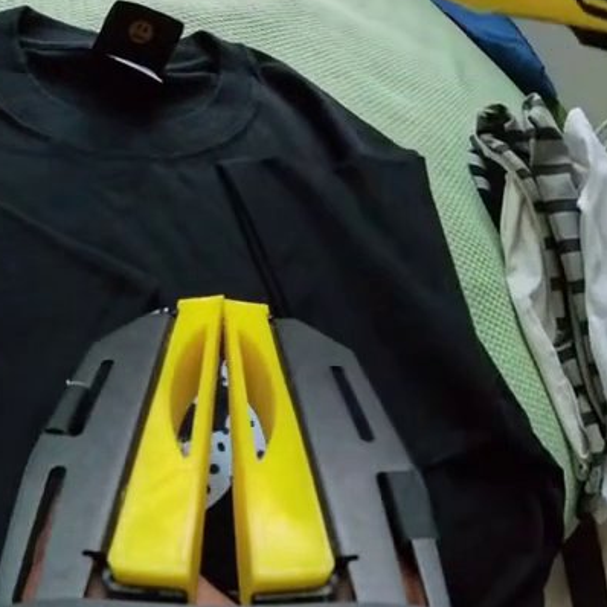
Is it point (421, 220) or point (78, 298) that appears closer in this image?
point (78, 298)

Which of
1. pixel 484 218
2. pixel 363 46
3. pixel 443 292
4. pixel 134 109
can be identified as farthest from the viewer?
pixel 363 46

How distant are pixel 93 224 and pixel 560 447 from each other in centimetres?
45.6

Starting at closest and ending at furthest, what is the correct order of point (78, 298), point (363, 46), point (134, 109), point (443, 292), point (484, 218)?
point (78, 298) < point (134, 109) < point (443, 292) < point (484, 218) < point (363, 46)

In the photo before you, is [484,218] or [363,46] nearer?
[484,218]

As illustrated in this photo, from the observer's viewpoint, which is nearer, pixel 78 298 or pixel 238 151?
pixel 78 298

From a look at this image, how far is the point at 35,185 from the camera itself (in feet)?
0.72

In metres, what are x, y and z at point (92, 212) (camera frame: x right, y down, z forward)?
(-0.124, -0.056, 0.233)

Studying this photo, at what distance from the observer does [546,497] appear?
323 mm

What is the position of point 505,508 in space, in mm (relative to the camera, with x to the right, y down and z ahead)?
(165, 156, 299)

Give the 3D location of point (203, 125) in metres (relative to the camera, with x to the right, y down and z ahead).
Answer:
(-0.074, -0.139, 0.312)

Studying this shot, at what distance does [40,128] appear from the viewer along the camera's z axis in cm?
23.5

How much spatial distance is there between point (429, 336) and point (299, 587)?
0.874 feet

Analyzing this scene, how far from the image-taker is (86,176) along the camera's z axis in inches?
9.49

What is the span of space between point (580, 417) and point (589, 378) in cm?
3.9

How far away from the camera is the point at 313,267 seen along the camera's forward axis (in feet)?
1.00

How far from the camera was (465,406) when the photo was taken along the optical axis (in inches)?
11.95

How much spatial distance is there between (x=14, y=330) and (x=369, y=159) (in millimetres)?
320

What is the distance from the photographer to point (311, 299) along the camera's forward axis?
29.1 centimetres

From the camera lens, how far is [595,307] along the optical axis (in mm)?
376

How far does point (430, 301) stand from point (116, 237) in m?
0.23

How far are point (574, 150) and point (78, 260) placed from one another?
18.58 inches

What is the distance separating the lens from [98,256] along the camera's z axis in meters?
0.22
